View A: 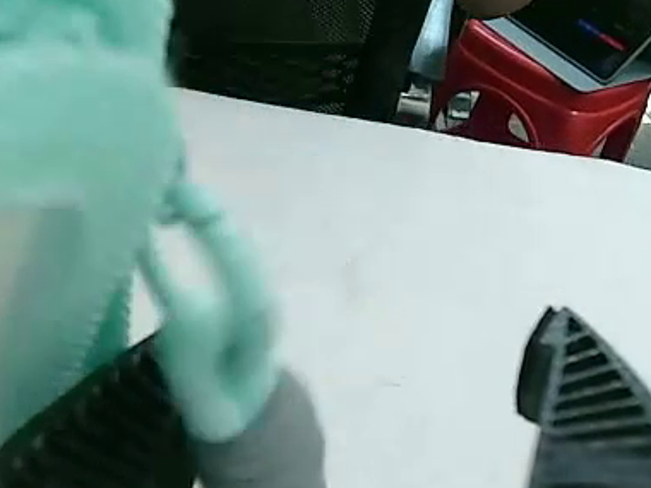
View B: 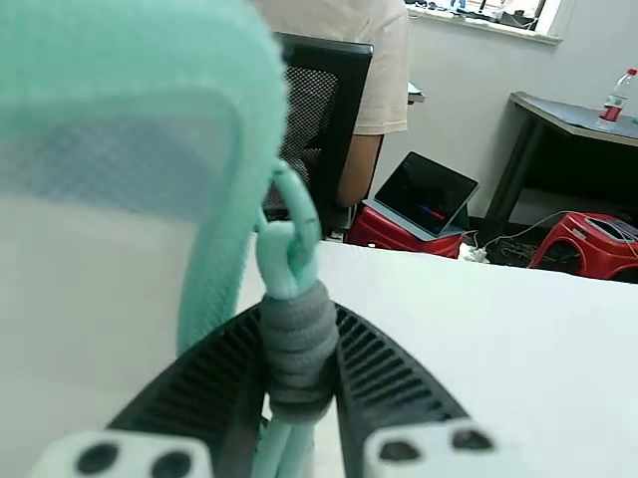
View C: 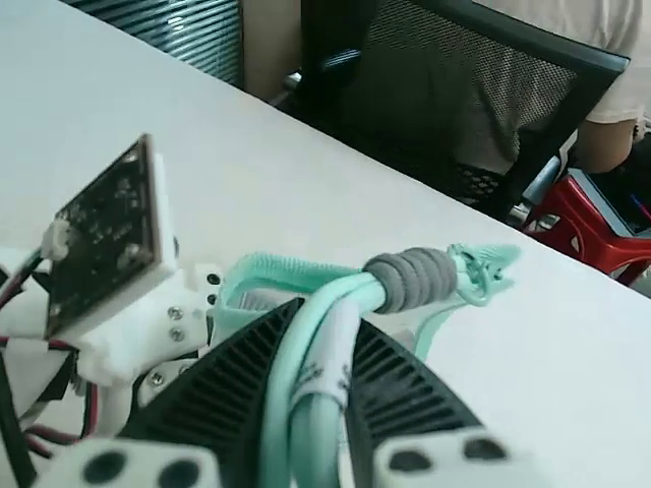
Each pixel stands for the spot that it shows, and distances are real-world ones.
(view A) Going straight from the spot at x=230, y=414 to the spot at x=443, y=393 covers 191 mm.
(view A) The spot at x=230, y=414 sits 107 mm from the camera.
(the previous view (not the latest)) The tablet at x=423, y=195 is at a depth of 1310 mm.
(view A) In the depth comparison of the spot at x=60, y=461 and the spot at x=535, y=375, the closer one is the spot at x=60, y=461.
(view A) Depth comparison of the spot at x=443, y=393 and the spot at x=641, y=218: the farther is the spot at x=641, y=218.
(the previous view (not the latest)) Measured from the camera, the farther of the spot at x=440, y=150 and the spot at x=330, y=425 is the spot at x=440, y=150.
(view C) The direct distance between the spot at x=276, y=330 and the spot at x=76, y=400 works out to 252 mm.
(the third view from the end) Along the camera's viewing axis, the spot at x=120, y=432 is 99 mm out.
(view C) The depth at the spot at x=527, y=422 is 379 mm.
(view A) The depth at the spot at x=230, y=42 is 573 mm.
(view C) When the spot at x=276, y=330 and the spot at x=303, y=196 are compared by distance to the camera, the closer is the spot at x=276, y=330.
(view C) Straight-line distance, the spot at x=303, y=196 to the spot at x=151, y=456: 412 mm.
